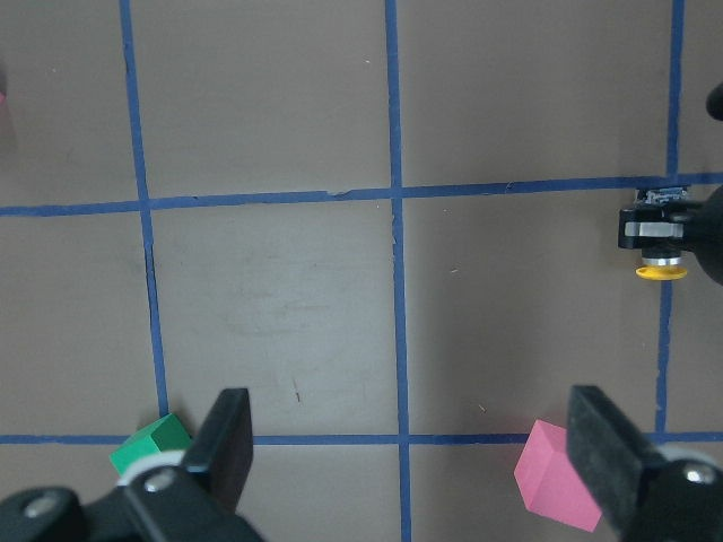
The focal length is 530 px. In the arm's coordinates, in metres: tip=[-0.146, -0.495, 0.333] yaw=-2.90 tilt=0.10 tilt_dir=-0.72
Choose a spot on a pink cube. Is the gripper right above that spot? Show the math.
Pink cube: at (554, 490)
Where the gripper would land: (412, 267)
Gap right in the image: about 0.119 m
Gap up in the image: about -0.184 m
Image right, in the arm's axes = (cos(yaw), sin(yaw)) = (cos(-2.90), sin(-2.90)) = (-0.971, -0.239)
Image up, in the arm's axes = (-sin(yaw), cos(yaw)) = (0.239, -0.971)
Move = gap right * image right + gap up * image up = 0.119 * (-0.971, -0.239) + (-0.184) * (0.239, -0.971) = (-0.160, 0.150) m
Target = tip + move = (-0.146, -0.495) + (-0.160, 0.150) = (-0.306, -0.345) m
Length of the move = sqrt((-0.160)^2 + 0.150^2) = 0.219 m
Lined up (within 0.02 m)? 0.219 >= 0.02, so no
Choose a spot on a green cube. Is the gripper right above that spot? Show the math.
Green cube: at (164, 435)
Where the gripper would land: (412, 267)
Gap right in the image: about -0.236 m
Gap up in the image: about -0.158 m
Image right, in the arm's axes = (cos(yaw), sin(yaw)) = (cos(-2.90), sin(-2.90)) = (-0.971, -0.239)
Image up, in the arm's axes = (-sin(yaw), cos(yaw)) = (0.239, -0.971)
Move = gap right * image right + gap up * image up = -0.236 * (-0.971, -0.239) + (-0.158) * (0.239, -0.971) = (0.191, 0.210) m
Target = tip + move = (-0.146, -0.495) + (0.191, 0.210) = (0.045, -0.285) m
Length of the move = sqrt(0.191^2 + 0.210^2) = 0.284 m
Lined up (within 0.02 m)? 0.284 >= 0.02, so no
